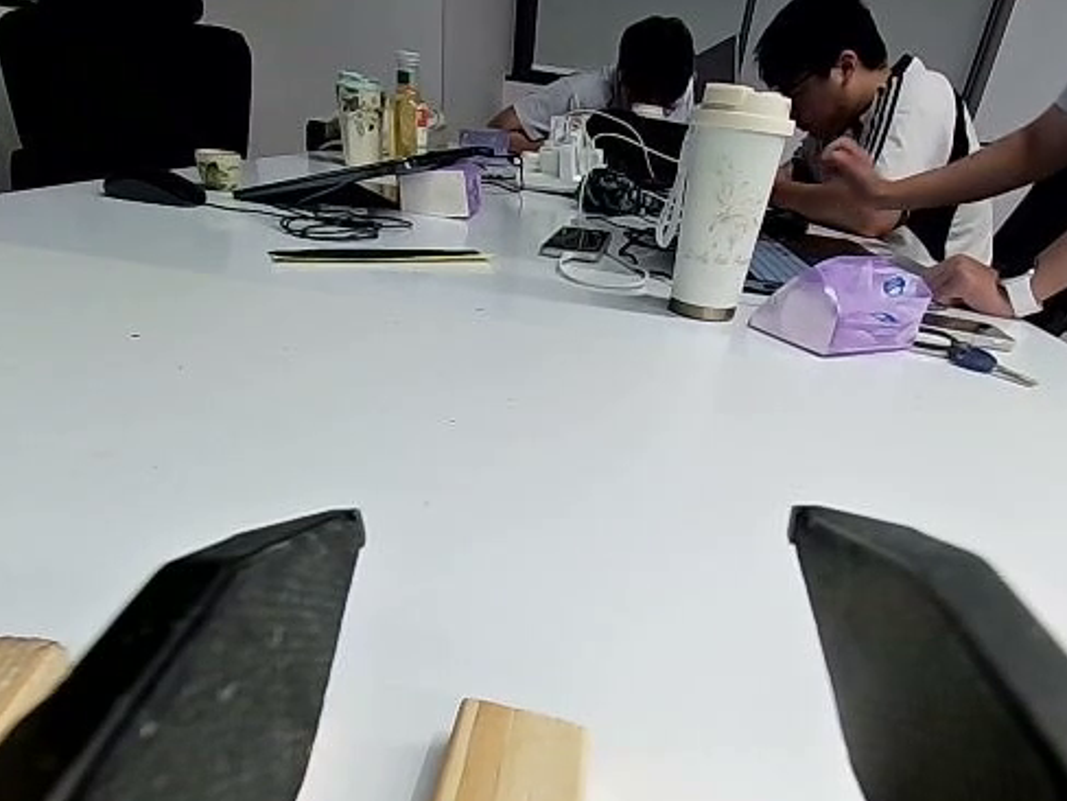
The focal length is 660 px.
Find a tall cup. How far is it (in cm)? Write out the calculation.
Pixel: (727, 200)
Opposite edges: (682, 188), (763, 214)
Span in the image = √((763 - 682)² + (214 - 188)²) = 85 px
Actual span ≈ 7.3 cm
Depth = focal length · actual span / span in the image = 660 · 7.3 / 85 = 56.7 cm
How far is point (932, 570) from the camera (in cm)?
6.9
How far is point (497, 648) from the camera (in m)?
0.218
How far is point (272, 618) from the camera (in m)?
0.074
